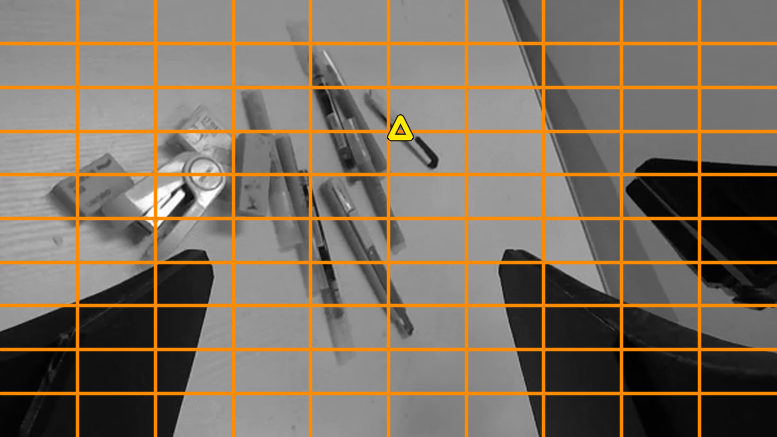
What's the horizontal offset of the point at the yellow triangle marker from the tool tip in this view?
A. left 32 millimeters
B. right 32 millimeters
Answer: B.
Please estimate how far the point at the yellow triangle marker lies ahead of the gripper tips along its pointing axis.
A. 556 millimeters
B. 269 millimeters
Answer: B.
